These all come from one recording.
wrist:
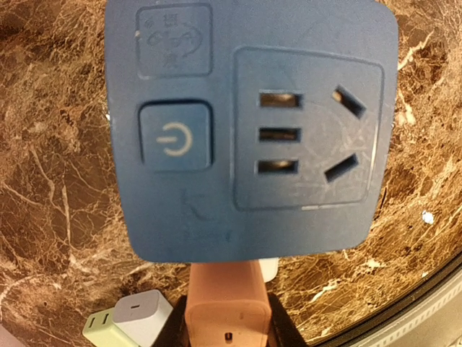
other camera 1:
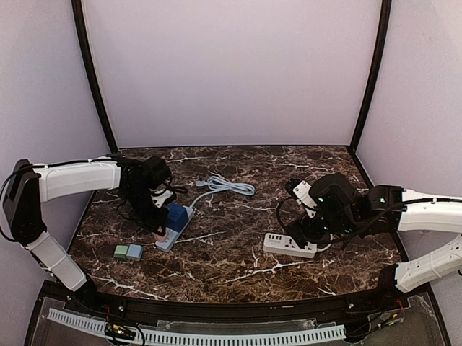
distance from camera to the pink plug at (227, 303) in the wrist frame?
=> About 6.8 cm.
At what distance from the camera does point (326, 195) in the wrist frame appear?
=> About 5.0 cm.
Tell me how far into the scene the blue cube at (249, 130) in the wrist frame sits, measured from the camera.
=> About 4.4 cm.
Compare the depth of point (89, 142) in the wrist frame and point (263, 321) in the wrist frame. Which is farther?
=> Point (89, 142) in the wrist frame.
